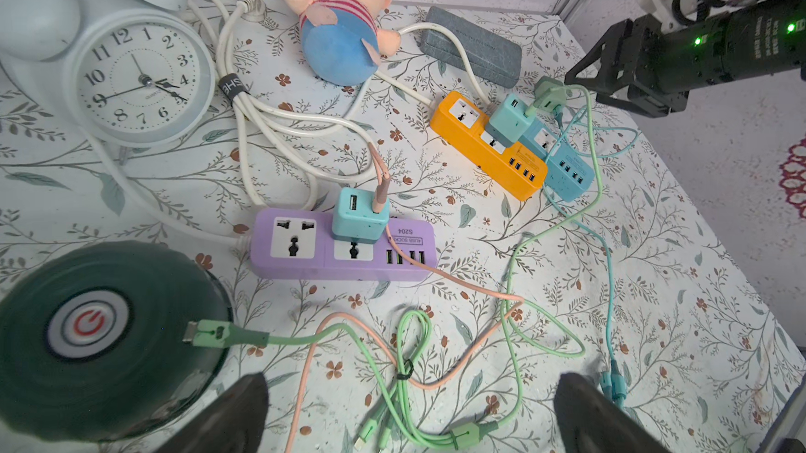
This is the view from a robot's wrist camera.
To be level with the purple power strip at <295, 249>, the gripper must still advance 0.148 m.
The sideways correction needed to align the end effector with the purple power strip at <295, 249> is 0.099 m to the left.
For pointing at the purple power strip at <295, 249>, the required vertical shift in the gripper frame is down.
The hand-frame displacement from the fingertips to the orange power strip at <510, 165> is 0.109 m to the right, 0.029 m down and 0.295 m forward.
